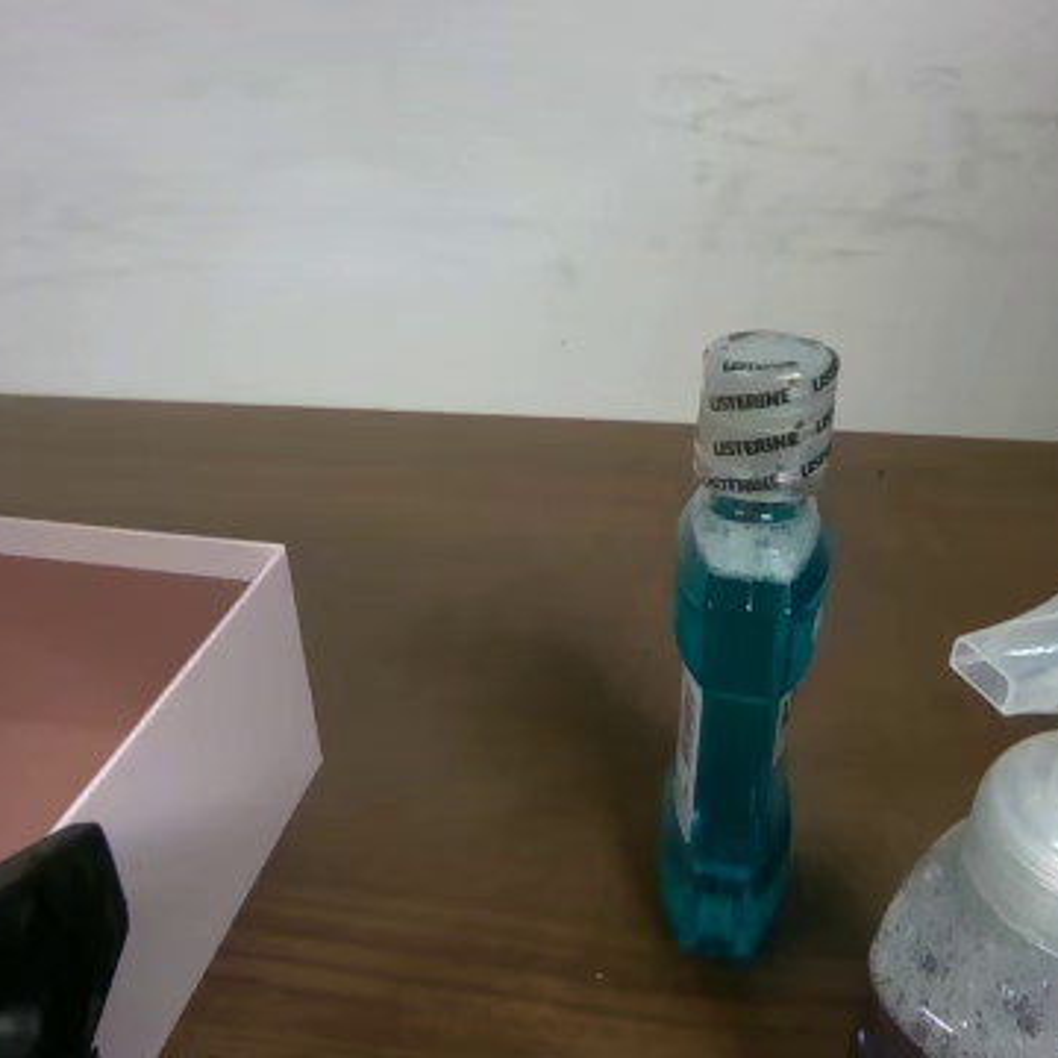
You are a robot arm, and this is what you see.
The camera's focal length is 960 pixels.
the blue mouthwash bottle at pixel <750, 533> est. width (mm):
33
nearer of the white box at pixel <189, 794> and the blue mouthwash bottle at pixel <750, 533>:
blue mouthwash bottle
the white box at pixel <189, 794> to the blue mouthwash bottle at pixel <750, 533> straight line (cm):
16.5
